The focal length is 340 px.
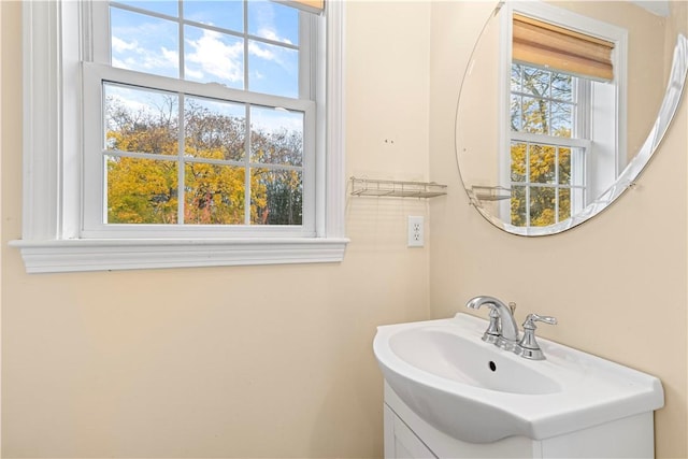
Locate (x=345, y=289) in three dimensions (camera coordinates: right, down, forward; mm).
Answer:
(6, 215, 1195)

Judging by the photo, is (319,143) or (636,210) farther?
(319,143)

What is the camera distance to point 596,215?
748mm

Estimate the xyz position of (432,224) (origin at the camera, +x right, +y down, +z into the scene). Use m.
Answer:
(0.34, -0.02, 1.29)

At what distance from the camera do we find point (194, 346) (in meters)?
1.02

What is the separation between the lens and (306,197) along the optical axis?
47.6 inches

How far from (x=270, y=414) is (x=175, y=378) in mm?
327

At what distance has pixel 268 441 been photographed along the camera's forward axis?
43.7 inches

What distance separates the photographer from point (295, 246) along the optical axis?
1.10 m

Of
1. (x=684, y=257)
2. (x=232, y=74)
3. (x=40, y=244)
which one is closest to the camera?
(x=684, y=257)

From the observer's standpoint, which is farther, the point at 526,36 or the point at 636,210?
the point at 526,36

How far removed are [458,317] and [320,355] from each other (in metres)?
0.49

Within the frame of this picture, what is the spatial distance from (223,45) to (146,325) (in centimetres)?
92

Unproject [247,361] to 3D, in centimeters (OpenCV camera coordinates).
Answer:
(-31, 43, 108)

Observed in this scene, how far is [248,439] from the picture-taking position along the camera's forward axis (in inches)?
42.7

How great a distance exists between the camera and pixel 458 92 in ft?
3.80

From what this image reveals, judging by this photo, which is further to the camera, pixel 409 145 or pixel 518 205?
pixel 409 145

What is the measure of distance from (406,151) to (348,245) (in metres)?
0.43

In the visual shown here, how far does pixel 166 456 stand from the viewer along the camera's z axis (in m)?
0.99

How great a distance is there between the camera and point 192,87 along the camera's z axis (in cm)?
106

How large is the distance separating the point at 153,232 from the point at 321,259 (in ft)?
1.73

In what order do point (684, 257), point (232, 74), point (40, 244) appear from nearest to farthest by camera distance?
point (684, 257)
point (40, 244)
point (232, 74)

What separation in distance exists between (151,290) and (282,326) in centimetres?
41
